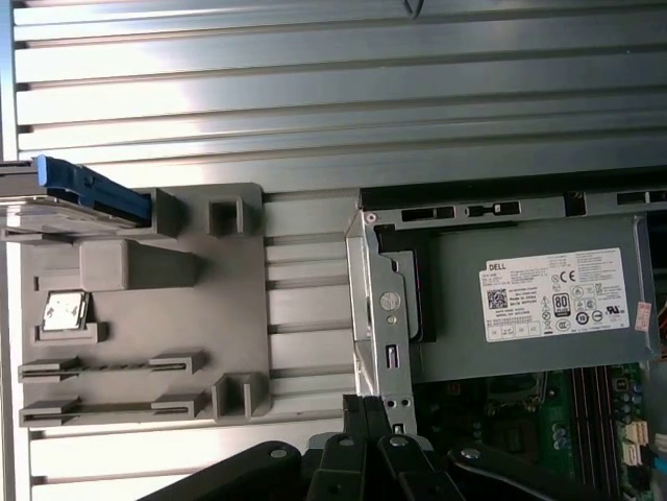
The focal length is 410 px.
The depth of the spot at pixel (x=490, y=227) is 8.4 in.
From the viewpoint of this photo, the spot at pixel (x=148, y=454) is 14.4 in away.
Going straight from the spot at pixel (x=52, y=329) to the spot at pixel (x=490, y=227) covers 14.1 in.
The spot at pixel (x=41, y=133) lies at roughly 14.8 in from the camera.
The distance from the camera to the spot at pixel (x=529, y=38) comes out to 15.1 in.
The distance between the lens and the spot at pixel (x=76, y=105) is 14.9 in.
